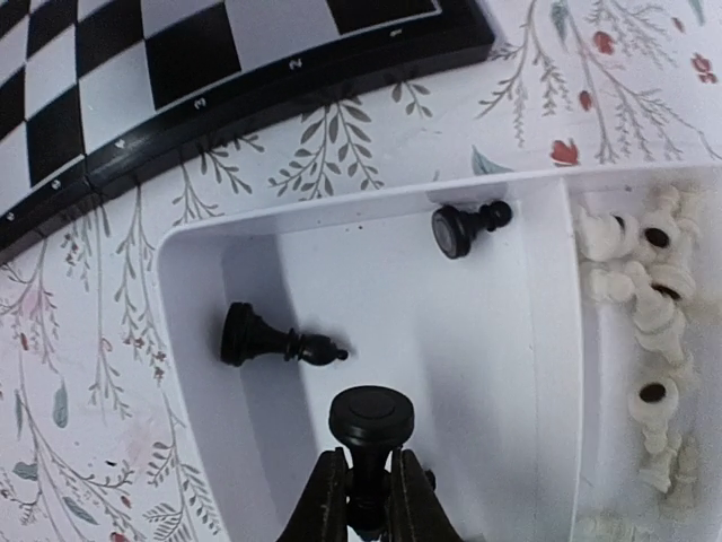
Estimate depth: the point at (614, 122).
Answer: Approx. 11.4cm
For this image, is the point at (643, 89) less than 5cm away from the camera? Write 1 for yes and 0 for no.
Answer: 0
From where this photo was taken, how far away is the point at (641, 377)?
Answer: Approx. 11.1cm
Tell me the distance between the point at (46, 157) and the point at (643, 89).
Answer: Approx. 23.1cm
